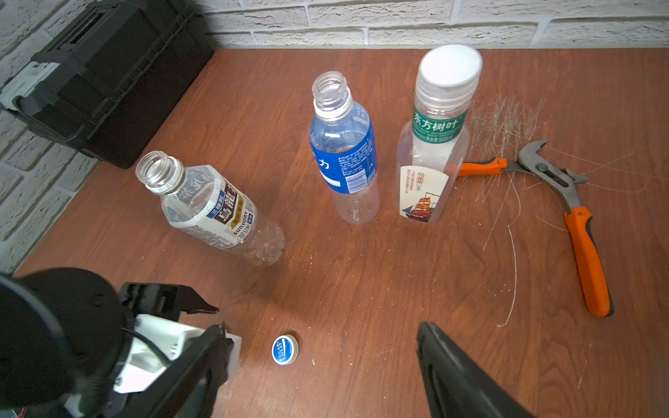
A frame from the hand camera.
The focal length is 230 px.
Horizontally, the wide white cap seen at x=451, y=66 is offset from the gripper to the right.
The fingertips will meet the blue-labelled bottle seen at x=344, y=152 after a gripper-frame move of 1.7cm to the right, 3.6cm up and 13.7cm forward.
The forward distance from the fingertips along the gripper's pointing direction to the wide white cap seen at x=451, y=66 is 12.1cm.
Measured against the claw, the white-labelled bottle seen at x=210, y=210 lies left.
The squarish bottle seen at x=431, y=155 lies to the gripper's right.
To point straight at the wide white cap seen at x=451, y=66, the robot's hand shifts in its camera picture up.
